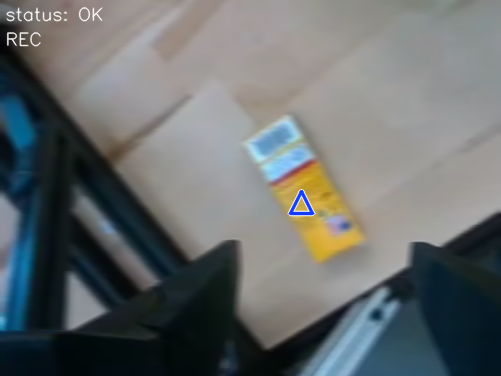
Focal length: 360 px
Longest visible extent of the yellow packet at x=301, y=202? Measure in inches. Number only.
3.7

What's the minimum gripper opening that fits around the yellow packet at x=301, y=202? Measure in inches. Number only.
1.4

